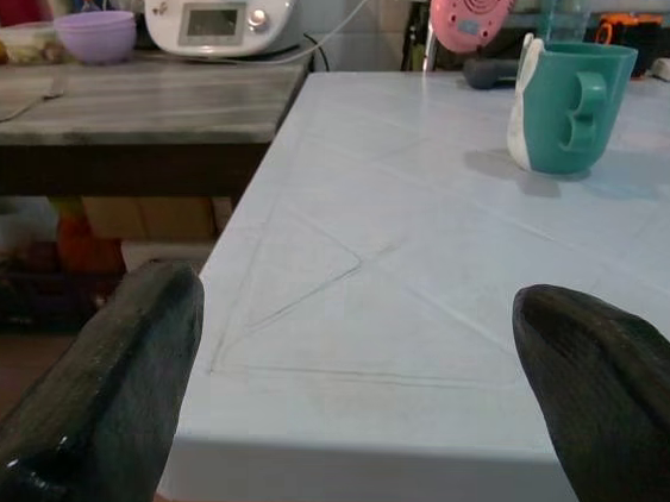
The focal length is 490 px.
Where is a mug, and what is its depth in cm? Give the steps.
Pixel: (568, 110)
Edges: (515, 98), (617, 116)
Span in the image = sqrt((617 - 515)^2 + (116 - 98)^2) = 104 px
Real span: about 7.5 cm
Depth = focal length * real span / span in the image = 490 * 7.5 / 104 = 35.3 cm
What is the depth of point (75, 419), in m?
0.057
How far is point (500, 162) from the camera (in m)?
0.434
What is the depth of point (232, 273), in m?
0.275
